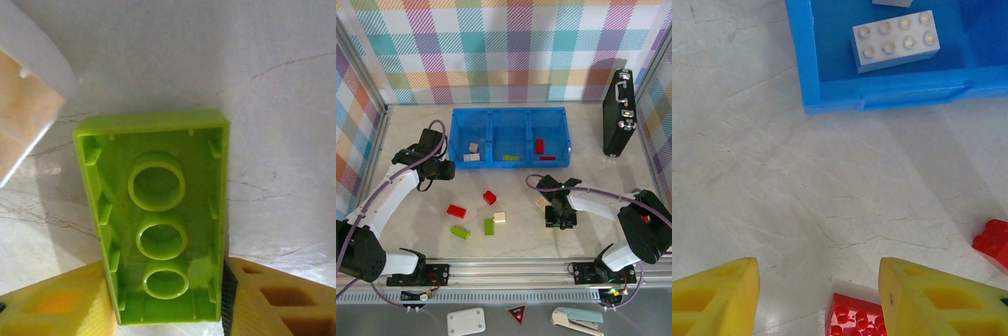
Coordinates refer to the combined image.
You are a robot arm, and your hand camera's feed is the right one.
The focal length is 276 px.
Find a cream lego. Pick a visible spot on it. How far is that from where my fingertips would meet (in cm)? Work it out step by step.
Where the fingertips would meet: pixel (818, 272), depth ~ 9.3 cm
Cream lego: pixel (896, 40), depth ~ 21.2 cm
Forward = object depth - fingertip depth = 21.2 - 9.3 = 11.9 cm
Right of the fingertips ~ 6.1 cm
Down from the fingertips ~ -13.5 cm
Straight-line distance = sqrt(forward**2 + right**2 + down**2) = sqrt(11.9**2 + 6.1**2 + (-13.5)**2) = 19.0 cm
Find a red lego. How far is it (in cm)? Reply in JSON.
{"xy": [856, 318], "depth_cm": 21.5}
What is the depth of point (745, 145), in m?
0.236
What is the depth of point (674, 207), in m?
0.236
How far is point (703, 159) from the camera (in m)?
0.236
